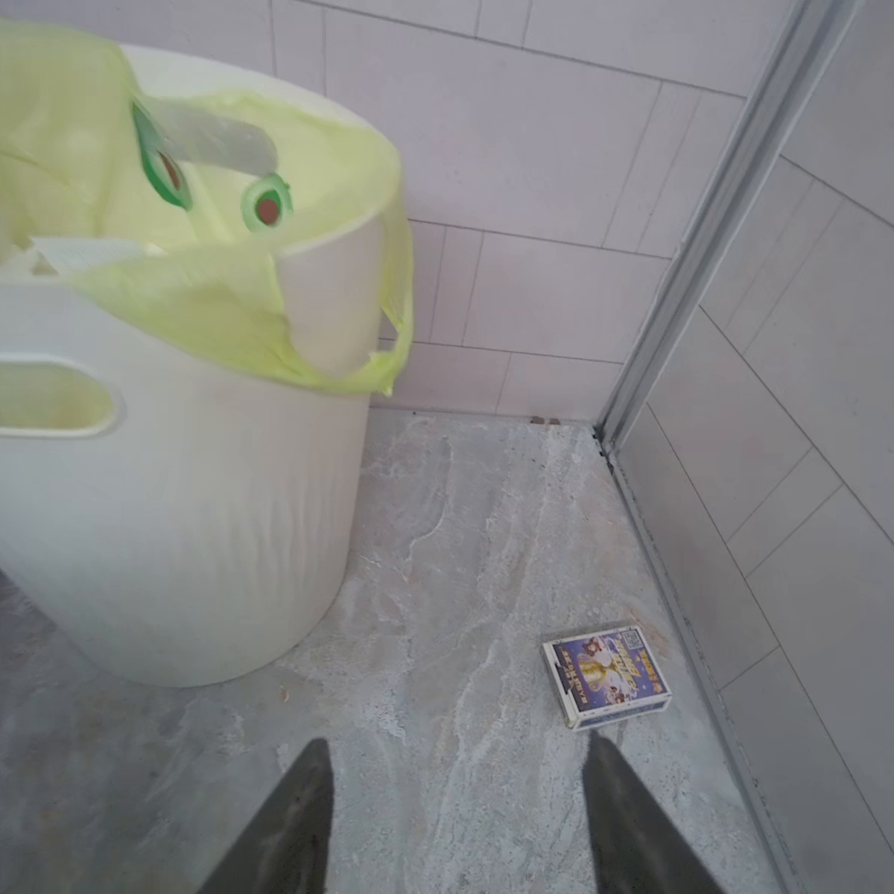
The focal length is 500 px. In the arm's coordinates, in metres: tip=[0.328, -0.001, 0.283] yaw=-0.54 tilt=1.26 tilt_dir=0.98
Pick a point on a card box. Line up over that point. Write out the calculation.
Card box: at (606, 676)
Where the gripper would land: below the image
Gap right in the image ≈ 0.167 m
Gap up in the image ≈ 0.151 m
Image right, in the arm's axes = (cos(yaw), sin(yaw)) = (cos(-0.54), sin(-0.54)) = (0.858, -0.514)
Image up, in the arm's axes = (-sin(yaw), cos(yaw)) = (0.514, 0.858)
Move = gap right * image right + gap up * image up = 0.167 * (0.858, -0.514) + 0.151 * (0.514, 0.858) = (0.221, 0.044) m
New position = tip + move = (0.328, -0.001) + (0.221, 0.044) = (0.549, 0.043) m
Length of the move = sqrt(0.221^2 + 0.044^2) = 0.225 m
Lined up before moving (within 0.02 m)? 0.225 >= 0.02, so no
